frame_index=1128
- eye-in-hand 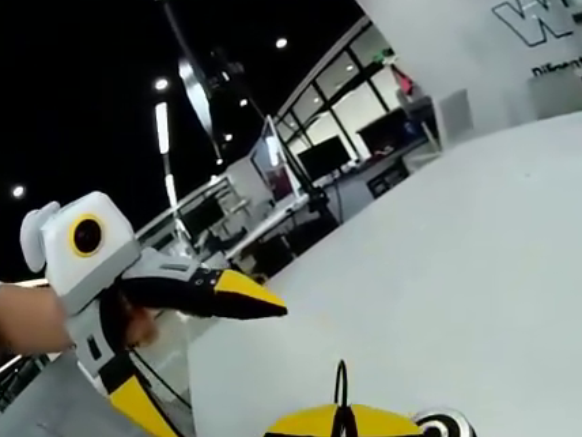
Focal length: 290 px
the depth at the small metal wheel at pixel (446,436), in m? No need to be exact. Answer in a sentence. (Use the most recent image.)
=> From the lens, the small metal wheel at pixel (446,436) is about 0.09 meters away.
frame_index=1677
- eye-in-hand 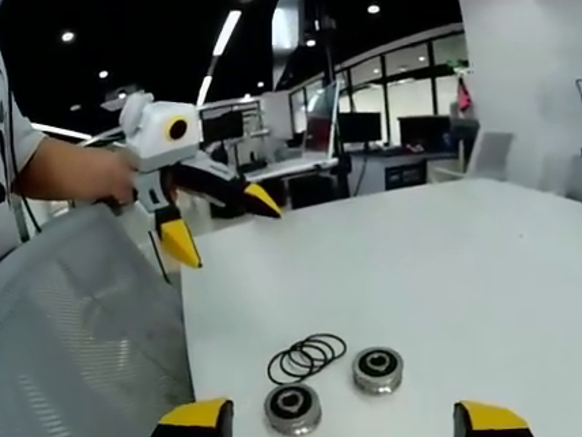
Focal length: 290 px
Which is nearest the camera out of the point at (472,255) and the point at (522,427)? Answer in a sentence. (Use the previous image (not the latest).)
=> Between the point at (472,255) and the point at (522,427), the one that comes first in depth is the point at (522,427).
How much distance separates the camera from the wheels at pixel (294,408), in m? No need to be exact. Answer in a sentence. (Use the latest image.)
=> The distance between the camera and the wheels at pixel (294,408) comes out to 0.17 meters.
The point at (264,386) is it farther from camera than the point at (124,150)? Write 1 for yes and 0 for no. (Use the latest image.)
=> 0
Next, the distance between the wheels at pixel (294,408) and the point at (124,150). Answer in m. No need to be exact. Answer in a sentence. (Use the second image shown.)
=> The wheels at pixel (294,408) and the point at (124,150) are 0.31 meters apart.
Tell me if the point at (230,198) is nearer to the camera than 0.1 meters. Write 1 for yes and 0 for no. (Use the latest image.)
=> 0
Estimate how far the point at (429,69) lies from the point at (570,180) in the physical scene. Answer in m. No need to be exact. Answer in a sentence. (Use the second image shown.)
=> The point at (570,180) and the point at (429,69) sit about 2.12 meters from each other.
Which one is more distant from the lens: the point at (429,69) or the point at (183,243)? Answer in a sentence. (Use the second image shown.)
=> Of the point at (429,69) and the point at (183,243), the more distant from the viewpoint is the point at (429,69).
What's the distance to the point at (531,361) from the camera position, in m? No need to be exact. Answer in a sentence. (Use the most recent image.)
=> The point at (531,361) lies at roughly 0.17 meters from the camera.
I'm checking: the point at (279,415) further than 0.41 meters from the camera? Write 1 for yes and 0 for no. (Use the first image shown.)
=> 0
